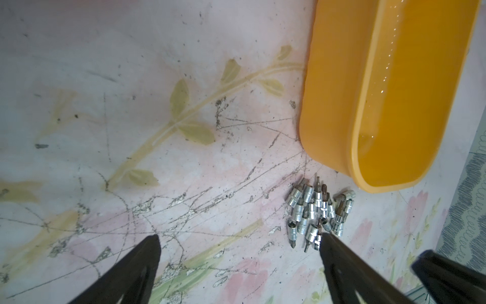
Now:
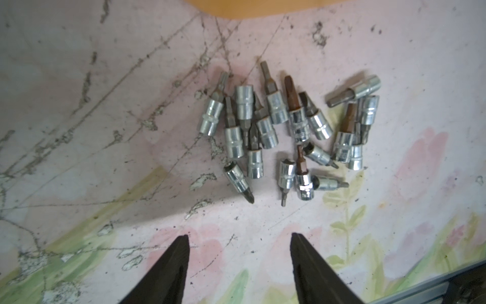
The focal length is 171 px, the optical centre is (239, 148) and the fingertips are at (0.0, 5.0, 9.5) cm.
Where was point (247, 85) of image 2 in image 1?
[311, 186]
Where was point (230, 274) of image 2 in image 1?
[264, 298]
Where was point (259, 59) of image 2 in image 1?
[316, 174]
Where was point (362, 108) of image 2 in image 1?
[345, 204]
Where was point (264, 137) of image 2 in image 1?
[310, 212]
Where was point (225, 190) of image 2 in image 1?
[281, 237]
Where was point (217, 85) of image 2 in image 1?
[300, 183]
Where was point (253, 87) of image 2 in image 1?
[313, 187]
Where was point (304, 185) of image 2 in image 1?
[317, 240]
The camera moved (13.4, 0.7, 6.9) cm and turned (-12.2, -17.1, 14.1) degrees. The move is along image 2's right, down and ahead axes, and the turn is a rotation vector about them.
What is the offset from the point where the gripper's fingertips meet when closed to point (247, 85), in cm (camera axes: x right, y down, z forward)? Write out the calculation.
Match in image 1: (311, 186)
Lens distortion: small
Without the rotation = (311, 186) rotated by (12.2, 17.1, -14.1) degrees = (384, 124)
Shift in x = 384 − 247 = 137 px
Pixels from centre = 384 − 239 = 145 px
Depth = (focal length × move right − pixels from centre × move ahead) ÷ shift = (171 × 13.4 − 145 × 6.9) ÷ 137 = (2291.4 − 1000.5) ÷ 137 = 1290.9 ÷ 137 = 9.4 cm
Right of the camera ≈ 0.4 cm
Down from the camera ≈ -3.2 cm
From the fingertips = (right, down, depth) − fingertips = (0.4, -3.2, 9.4) − (0.0, 5.0, 9.5) = (0.4, -8.2, -0.1) cm
Between the fingers? no
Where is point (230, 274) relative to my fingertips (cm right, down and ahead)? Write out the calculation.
Match in image 1: (264, 298)
Lens distortion: small
Without the rotation = (264, 298) rotated by (12.2, 17.1, -14.1) degrees = (344, 240)
Shift in x = 344 − 230 = 114 px
Pixels from centre = 344 − 239 = 105 px
Depth = (focal length × move right − pixels from centre × move ahead) ÷ shift = (171 × 13.4 − 105 × 6.9) ÷ 114 = (2291.4 − 724.5) ÷ 114 = 1566.9 ÷ 114 = 13.7 cm
Right of the camera ≈ -0.7 cm
Down from the camera ≈ 9.4 cm
From the fingertips = (right, down, depth) − fingertips = (-0.7, 9.4, 13.7) − (0.0, 5.0, 9.5) = (-0.7, 4.4, 4.2) cm
Between the fingers? no
